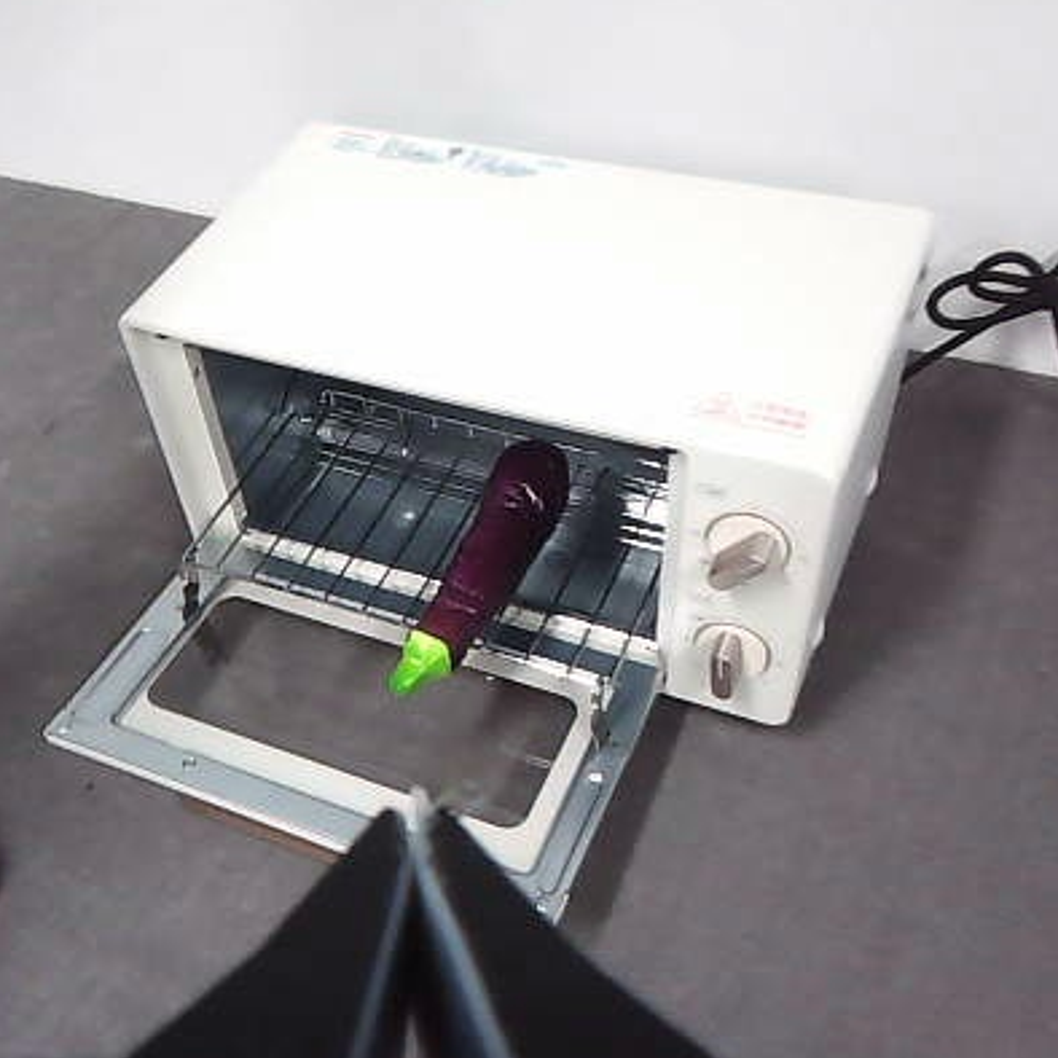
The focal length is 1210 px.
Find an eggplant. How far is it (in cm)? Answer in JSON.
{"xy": [524, 492], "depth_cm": 62.0}
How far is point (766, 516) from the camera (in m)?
0.523
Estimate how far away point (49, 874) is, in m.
0.637
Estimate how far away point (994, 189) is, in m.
0.752
